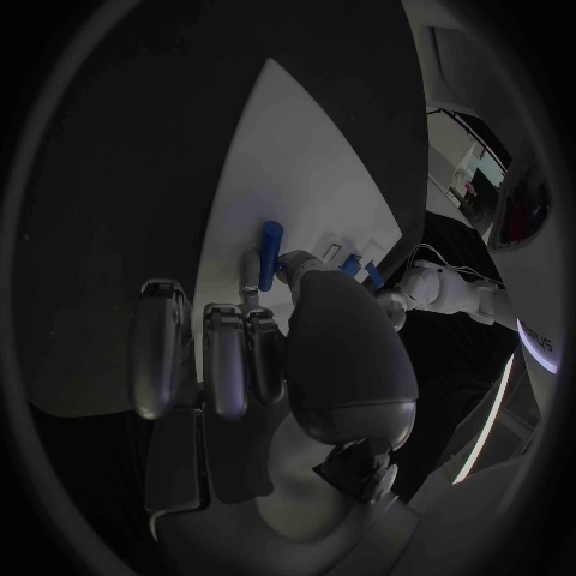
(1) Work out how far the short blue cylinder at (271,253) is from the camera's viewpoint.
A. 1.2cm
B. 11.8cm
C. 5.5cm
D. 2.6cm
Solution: B
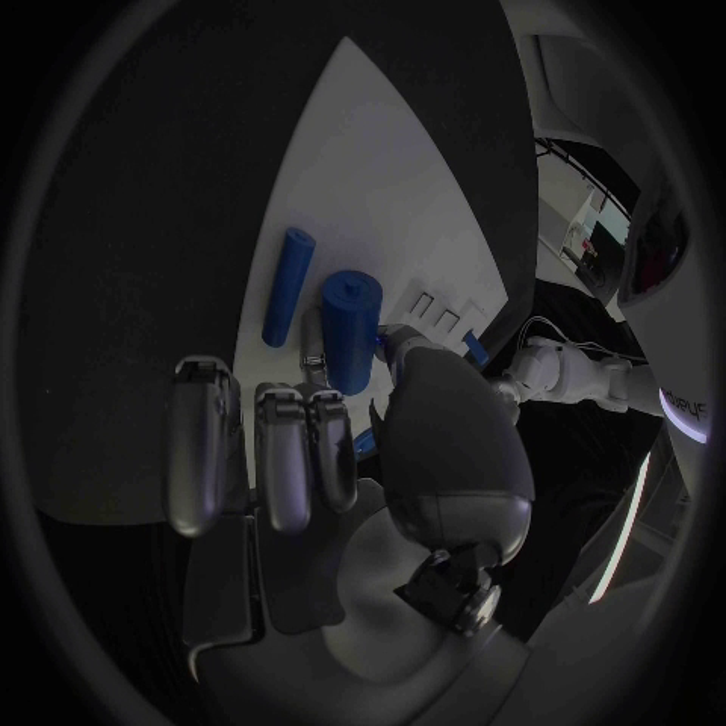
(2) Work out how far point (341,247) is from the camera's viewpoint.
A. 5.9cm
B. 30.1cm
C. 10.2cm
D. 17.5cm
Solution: C
